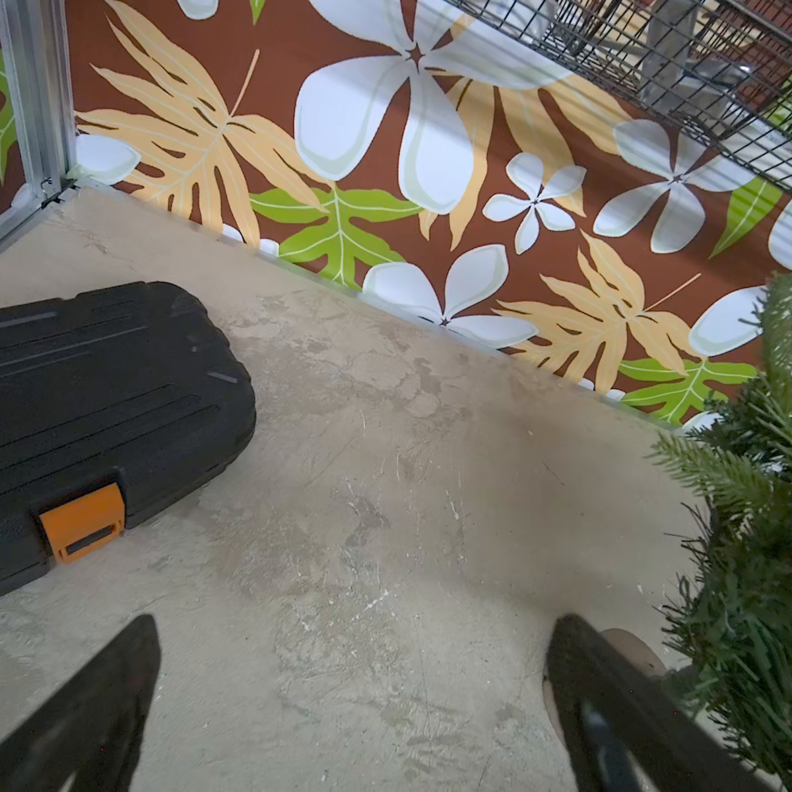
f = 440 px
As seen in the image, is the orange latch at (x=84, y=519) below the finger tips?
no

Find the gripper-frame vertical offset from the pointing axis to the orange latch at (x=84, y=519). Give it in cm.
down: 7.4

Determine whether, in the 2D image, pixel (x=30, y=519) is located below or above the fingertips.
above

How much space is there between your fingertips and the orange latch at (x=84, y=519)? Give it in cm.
20.1

